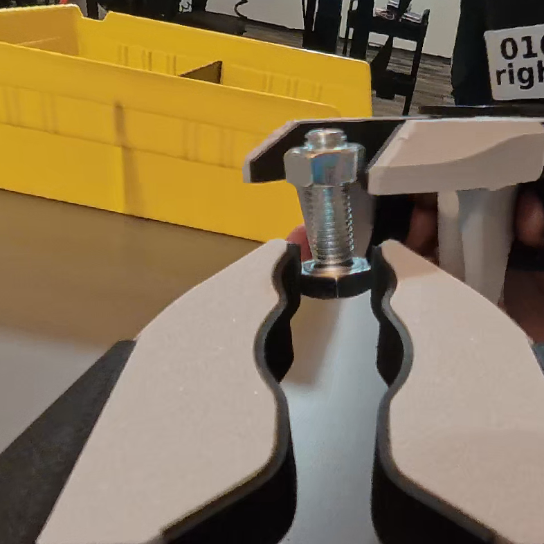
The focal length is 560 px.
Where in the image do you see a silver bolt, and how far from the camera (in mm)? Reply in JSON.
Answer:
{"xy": [327, 214], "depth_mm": 123}

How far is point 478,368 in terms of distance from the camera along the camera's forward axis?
8.3 cm

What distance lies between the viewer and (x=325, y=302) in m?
0.333

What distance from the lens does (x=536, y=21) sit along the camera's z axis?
21.6 cm

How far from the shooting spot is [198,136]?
14.08 inches

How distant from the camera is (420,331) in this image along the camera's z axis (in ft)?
0.304

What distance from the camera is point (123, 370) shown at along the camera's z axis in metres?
0.092

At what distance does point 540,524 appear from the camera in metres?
0.061

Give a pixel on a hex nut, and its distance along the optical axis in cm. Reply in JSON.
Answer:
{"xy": [322, 168], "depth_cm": 11.7}

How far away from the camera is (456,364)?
3.34 inches

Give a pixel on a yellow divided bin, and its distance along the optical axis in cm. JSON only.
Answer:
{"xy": [111, 121], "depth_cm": 36.7}
